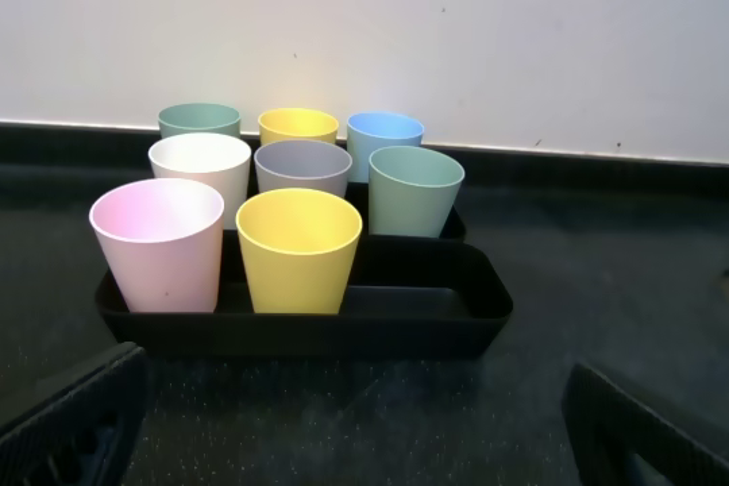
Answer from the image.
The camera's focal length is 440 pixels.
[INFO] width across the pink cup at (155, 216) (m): 0.06
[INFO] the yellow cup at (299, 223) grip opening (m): 0.07
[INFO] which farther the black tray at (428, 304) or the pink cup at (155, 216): black tray
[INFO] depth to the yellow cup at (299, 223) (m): 0.29
